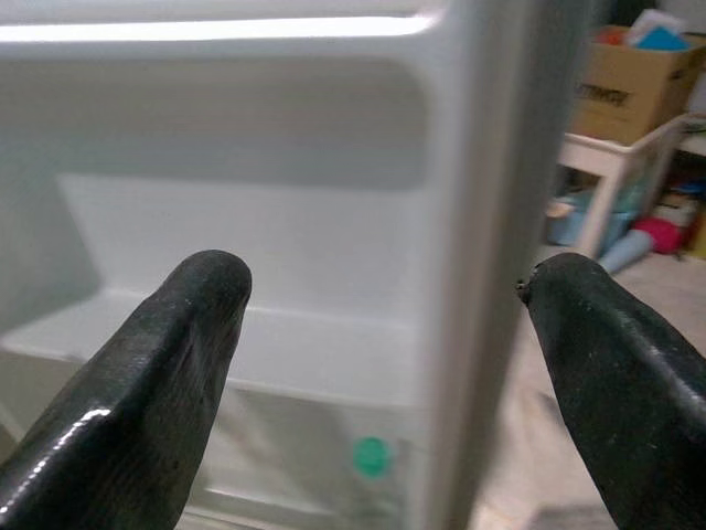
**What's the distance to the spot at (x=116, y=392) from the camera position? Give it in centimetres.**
5.8 cm

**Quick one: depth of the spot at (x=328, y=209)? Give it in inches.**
9.9 in

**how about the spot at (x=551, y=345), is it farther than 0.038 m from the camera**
yes

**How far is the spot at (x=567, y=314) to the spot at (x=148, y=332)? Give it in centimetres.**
7.4 cm

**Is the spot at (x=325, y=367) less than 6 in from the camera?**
no

